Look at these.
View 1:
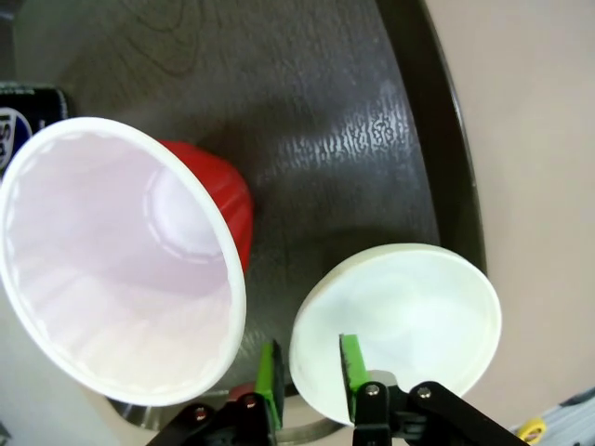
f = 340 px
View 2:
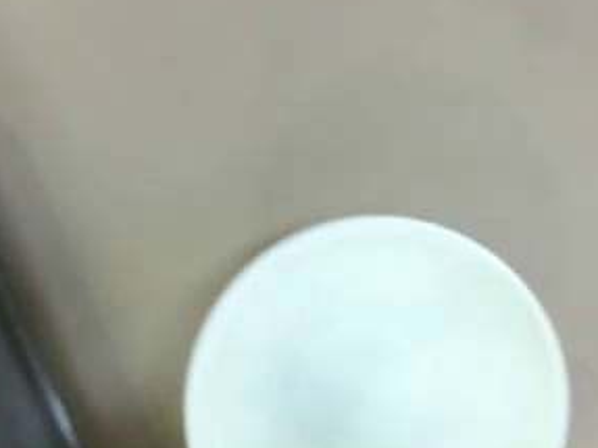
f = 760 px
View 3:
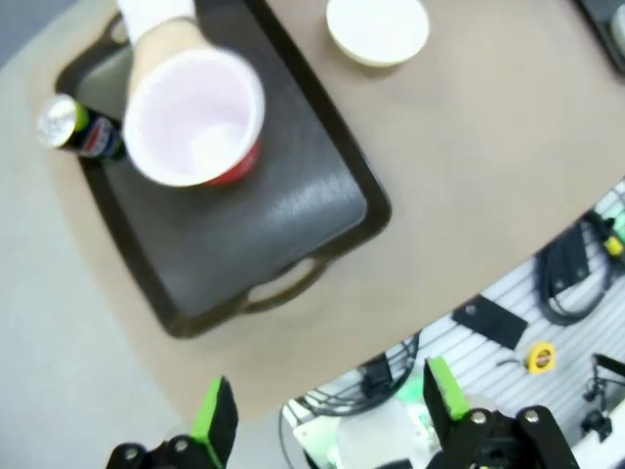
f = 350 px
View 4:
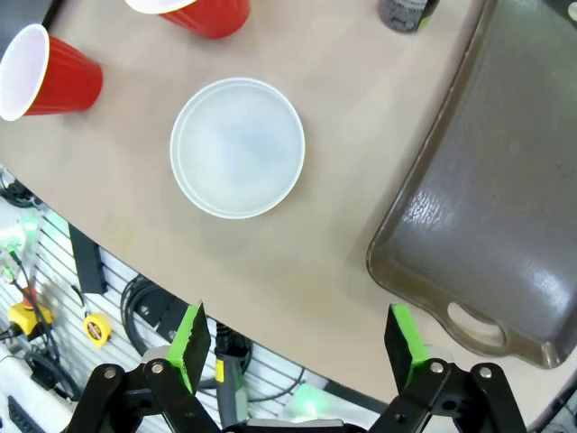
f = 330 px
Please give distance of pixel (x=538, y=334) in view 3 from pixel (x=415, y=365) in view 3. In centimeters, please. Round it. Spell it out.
twenty-six centimetres

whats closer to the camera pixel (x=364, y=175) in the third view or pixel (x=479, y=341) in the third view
pixel (x=364, y=175) in the third view

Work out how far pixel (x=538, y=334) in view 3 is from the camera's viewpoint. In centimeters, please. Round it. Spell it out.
fifty-seven centimetres

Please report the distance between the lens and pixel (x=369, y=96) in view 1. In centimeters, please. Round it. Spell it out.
seventeen centimetres

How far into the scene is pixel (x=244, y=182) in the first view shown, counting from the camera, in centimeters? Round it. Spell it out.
eighteen centimetres

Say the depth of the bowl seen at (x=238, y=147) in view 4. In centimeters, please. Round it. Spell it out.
twenty-nine centimetres

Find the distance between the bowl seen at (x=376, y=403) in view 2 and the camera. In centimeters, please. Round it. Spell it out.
twenty-five centimetres

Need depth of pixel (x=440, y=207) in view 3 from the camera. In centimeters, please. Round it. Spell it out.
forty centimetres

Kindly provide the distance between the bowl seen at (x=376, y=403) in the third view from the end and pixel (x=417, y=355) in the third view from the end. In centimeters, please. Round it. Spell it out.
two centimetres

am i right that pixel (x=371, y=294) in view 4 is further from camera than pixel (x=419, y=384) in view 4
yes

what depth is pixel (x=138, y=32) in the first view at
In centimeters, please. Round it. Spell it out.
fifteen centimetres

